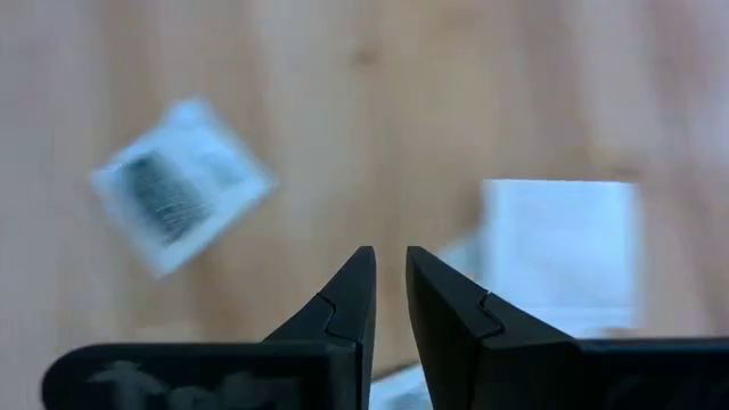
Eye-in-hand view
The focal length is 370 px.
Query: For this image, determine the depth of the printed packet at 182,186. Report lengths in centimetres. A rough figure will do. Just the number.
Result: 15
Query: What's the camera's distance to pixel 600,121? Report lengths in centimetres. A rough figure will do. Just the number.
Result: 15
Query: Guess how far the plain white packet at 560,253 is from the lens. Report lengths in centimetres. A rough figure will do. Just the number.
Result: 15
